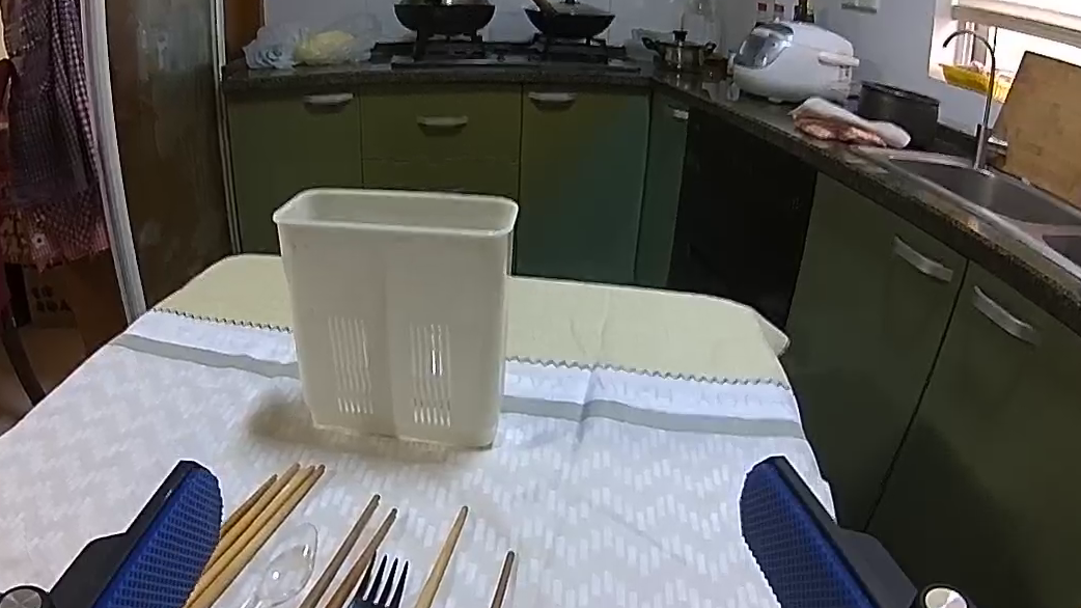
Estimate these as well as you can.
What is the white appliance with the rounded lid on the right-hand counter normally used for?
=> It looks like a rice cooker, which is normally used for cooking rice.
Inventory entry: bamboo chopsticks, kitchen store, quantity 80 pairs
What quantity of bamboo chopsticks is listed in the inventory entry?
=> 80 pairs
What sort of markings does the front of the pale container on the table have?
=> It has two groups of narrow vertical slots on its lower half.
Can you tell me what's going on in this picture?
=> A gripper with two blue pads faces a cloth-covered kitchen table holding a pale plastic container, chopsticks, a clear spoon and a black fork, with green cabinets, a stove and a sink behind.
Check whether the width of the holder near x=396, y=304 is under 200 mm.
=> Yes
